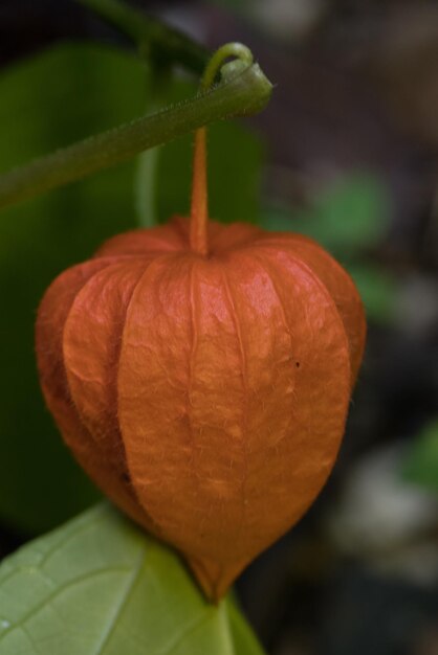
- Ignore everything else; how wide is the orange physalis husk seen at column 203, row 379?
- 40 millimeters
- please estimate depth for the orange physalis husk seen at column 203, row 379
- 223 millimeters
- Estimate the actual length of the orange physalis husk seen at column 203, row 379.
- 59 millimeters
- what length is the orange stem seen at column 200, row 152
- 28 millimeters
